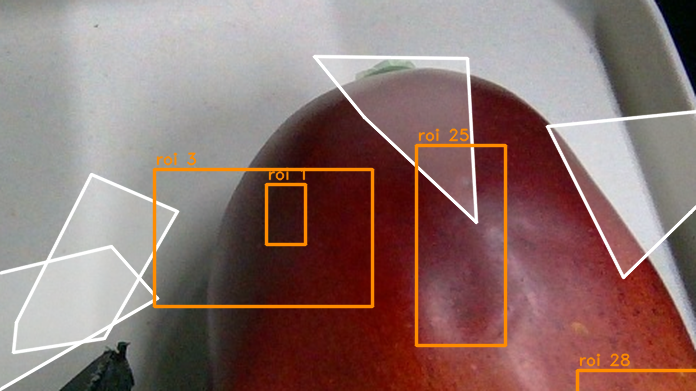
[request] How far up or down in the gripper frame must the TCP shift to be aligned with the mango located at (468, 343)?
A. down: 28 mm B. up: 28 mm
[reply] B.
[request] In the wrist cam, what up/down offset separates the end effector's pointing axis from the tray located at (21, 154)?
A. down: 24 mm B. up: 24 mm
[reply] B.
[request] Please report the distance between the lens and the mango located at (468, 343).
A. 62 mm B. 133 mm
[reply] A.
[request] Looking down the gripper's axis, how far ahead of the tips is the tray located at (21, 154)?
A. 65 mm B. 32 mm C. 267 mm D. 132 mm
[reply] B.
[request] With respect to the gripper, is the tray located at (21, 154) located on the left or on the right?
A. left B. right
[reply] A.
